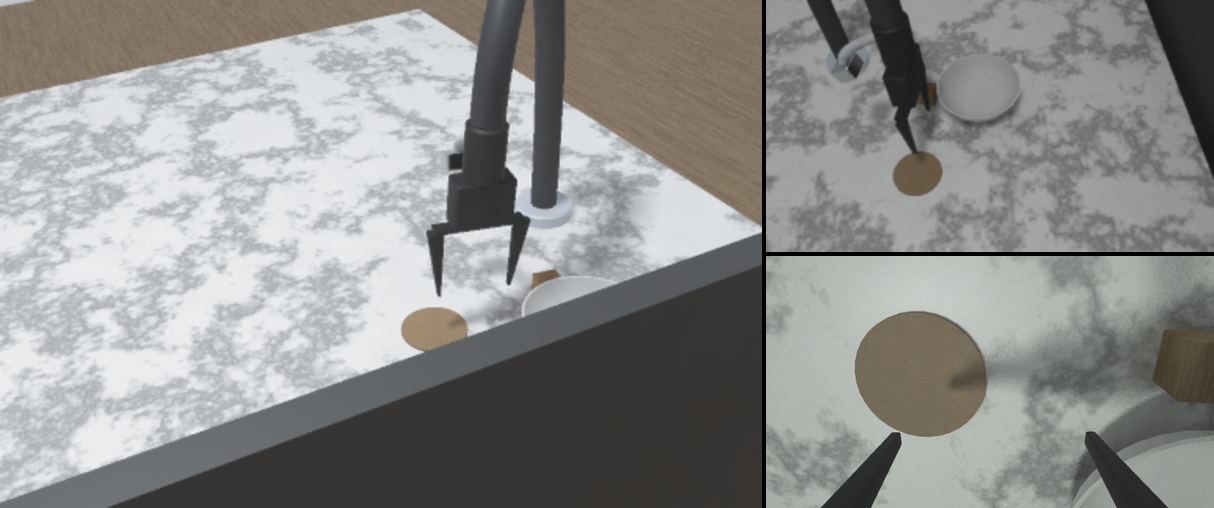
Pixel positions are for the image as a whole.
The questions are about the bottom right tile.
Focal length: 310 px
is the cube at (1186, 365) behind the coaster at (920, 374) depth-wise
no
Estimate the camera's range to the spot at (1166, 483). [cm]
22.1 cm
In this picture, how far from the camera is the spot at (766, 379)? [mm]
215 mm
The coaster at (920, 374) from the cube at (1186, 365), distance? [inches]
6.1 in
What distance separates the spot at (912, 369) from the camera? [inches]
7.9 in
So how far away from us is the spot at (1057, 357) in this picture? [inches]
7.7 in
